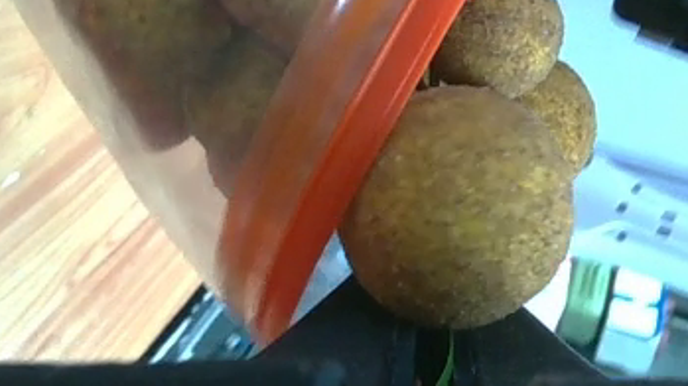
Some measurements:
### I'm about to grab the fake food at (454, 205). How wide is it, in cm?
2.4 cm

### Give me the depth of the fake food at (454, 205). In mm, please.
83 mm

